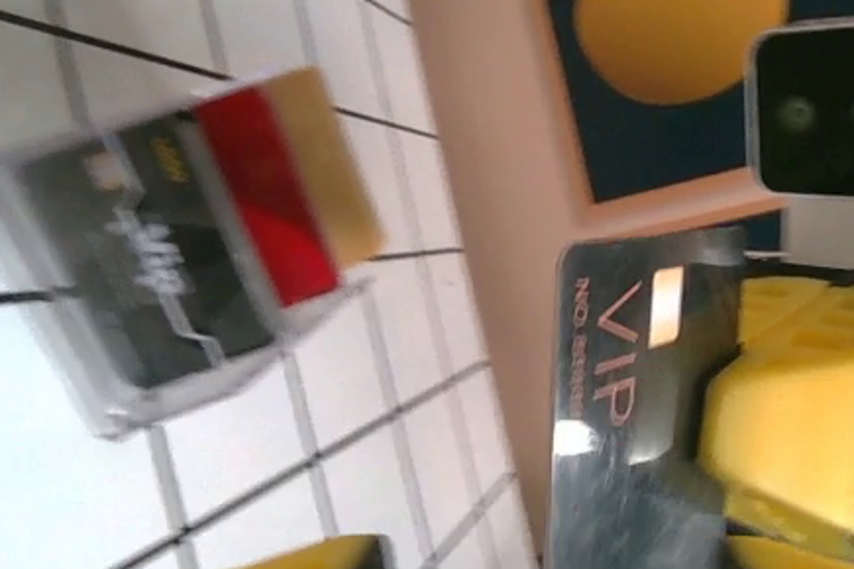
Q1. How long is the dark VIP card at (154, 273), measured along its longest visible side in centimetres? Answer in a sentence.
A1. At its longest, the dark VIP card at (154, 273) measures roughly 8.7 cm.

Q2. How far apart, point to point, are the red credit card at (240, 126) and the dark VIP card at (154, 273) in centimetres? Answer in a sentence.
A2. In the real scene, the red credit card at (240, 126) and the dark VIP card at (154, 273) are separated by 6.5 cm, point to point.

Q3. Hey, how wide's the dark VIP card at (154, 273) in centimetres? Answer in a sentence.
A3. A grasp on the dark VIP card at (154, 273) requires a jaw opening of about 5.4 cm.

Q4. Work out how far the red credit card at (240, 126) is from the camera's viewpoint. Use centimetres. Answer in a sentence.
A4. Looking through the camera, the red credit card at (240, 126) is about 29.5 cm away.

